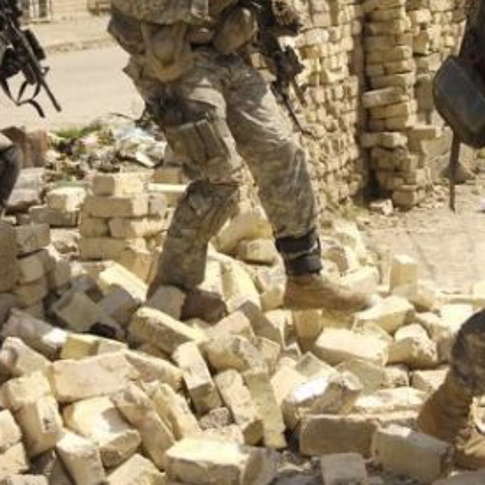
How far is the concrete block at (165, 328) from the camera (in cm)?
418.0
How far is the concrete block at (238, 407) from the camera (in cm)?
391.8
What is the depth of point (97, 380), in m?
3.71
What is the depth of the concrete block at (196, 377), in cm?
390.8
